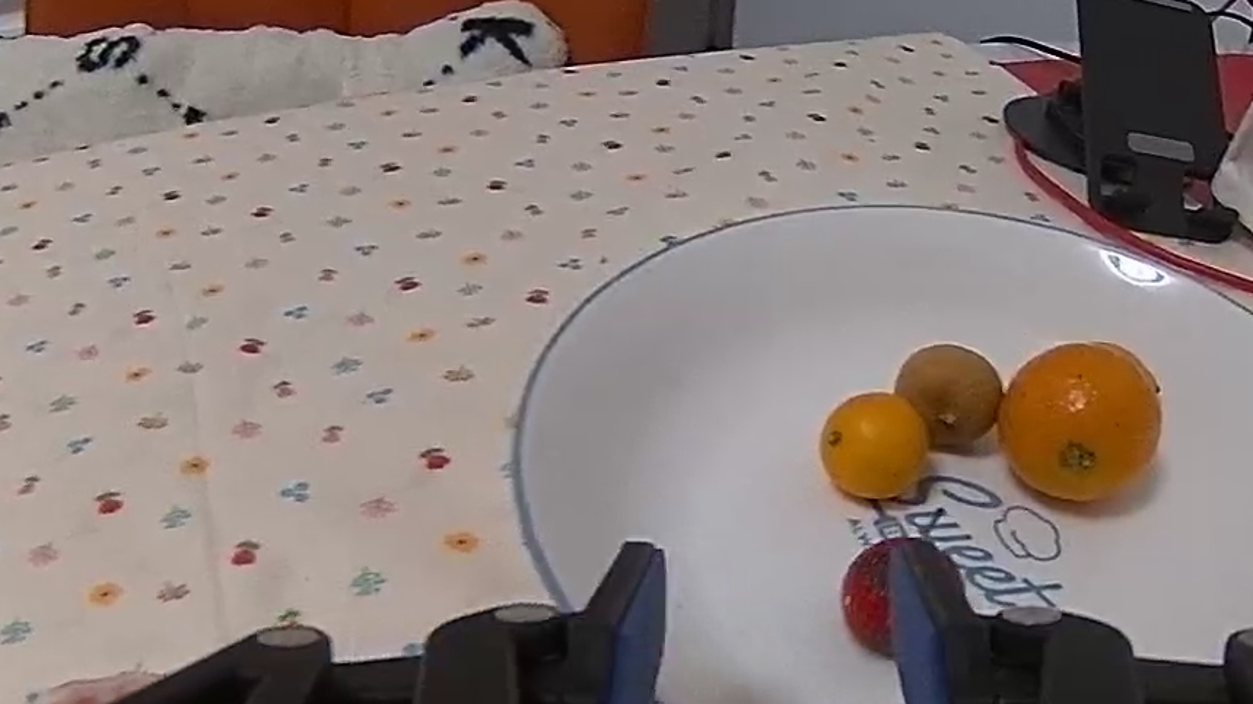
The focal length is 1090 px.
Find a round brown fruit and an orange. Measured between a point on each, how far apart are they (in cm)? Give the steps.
Round brown fruit: at (959, 392), depth ≈ 26.3 cm
Orange: at (1081, 405), depth ≈ 24.5 cm
Offset in the image plane ≈ 2.6 cm
Depth offset = 26.3 − 24.5 = 1.8 cm
Total distance = √(offset in the image plane² + depth offset²) = √(2.6² + 1.8²) = 3.2 cm
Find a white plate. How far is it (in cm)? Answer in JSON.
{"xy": [676, 405], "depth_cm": 26.2}
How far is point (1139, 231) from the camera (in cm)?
40.4
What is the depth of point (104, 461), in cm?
24.3
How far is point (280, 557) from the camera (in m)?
0.23
